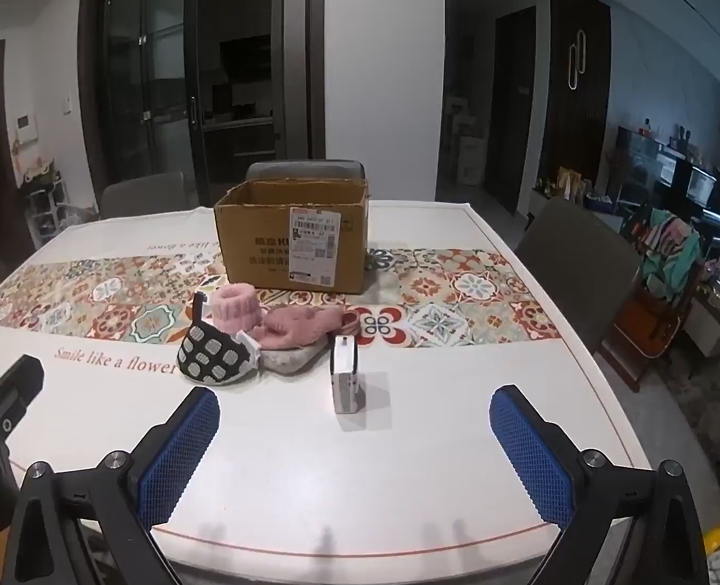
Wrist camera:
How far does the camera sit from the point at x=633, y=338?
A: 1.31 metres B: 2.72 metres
A
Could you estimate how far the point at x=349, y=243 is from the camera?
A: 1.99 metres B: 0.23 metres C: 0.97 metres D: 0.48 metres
D
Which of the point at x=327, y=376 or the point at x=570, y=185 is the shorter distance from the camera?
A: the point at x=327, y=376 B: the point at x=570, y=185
A
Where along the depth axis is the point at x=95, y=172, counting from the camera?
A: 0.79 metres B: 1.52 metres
B
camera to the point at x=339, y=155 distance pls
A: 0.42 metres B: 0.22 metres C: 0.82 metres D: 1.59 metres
D
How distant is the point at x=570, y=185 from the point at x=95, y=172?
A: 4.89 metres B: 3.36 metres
B
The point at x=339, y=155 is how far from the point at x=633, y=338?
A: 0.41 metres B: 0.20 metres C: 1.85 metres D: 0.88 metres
C
